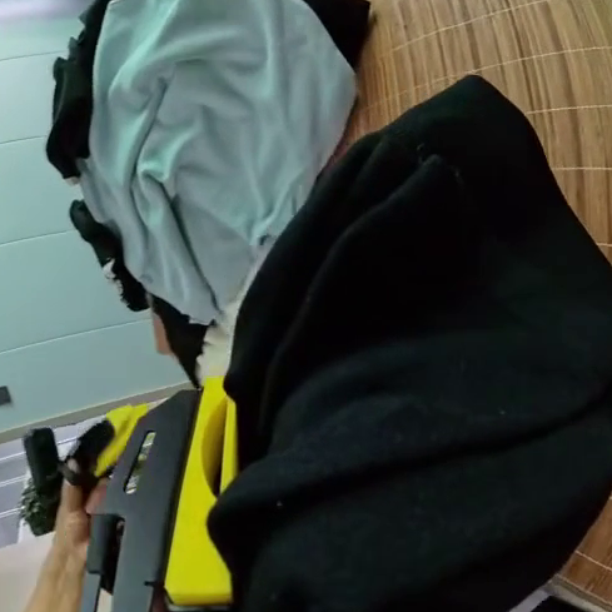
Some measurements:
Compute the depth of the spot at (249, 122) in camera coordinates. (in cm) 47.9cm
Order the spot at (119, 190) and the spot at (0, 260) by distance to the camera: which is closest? The spot at (119, 190)
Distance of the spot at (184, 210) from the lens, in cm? 59.0cm
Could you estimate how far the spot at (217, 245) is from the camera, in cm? 61.7cm
